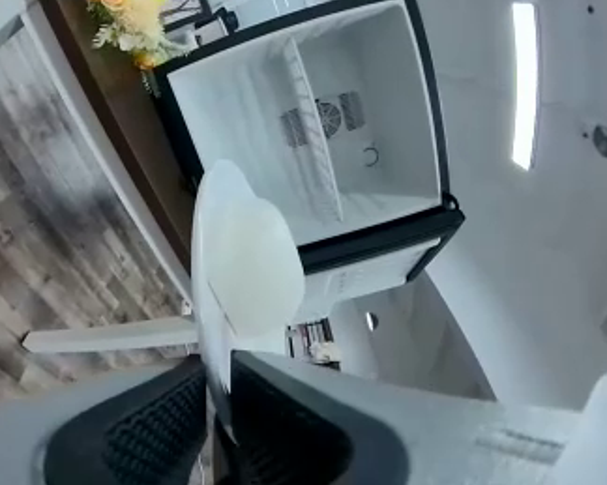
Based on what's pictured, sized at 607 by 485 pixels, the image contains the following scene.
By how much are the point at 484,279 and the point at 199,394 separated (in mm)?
3613

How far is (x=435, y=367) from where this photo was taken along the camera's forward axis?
4.03m

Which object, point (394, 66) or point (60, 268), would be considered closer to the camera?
point (394, 66)

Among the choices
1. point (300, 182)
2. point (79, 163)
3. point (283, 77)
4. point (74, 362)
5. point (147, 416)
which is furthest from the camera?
point (79, 163)

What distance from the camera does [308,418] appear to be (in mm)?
74

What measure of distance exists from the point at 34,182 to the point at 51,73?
0.92 metres

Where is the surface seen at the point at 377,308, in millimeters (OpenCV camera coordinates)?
(1202, 1049, 4666)

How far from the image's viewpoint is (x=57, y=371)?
2.471ft

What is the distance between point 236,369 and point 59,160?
4.701ft

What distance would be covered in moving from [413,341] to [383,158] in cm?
432.6

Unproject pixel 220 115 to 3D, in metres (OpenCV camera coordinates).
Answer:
(-0.192, -0.311, 0.622)

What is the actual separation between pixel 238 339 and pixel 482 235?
150.00 inches

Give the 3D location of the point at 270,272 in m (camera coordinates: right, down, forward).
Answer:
(-0.017, 0.016, 0.148)

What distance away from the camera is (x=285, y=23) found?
15.20 inches

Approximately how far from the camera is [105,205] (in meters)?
1.27

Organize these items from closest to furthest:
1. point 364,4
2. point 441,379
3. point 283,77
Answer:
point 364,4 → point 283,77 → point 441,379

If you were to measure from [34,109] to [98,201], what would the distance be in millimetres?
567

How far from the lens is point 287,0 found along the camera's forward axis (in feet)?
11.24

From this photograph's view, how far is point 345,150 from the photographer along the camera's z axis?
715 mm

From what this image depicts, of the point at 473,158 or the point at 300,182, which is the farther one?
the point at 473,158

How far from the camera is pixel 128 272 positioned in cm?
136.2

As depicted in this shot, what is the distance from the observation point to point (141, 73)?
38.3 cm
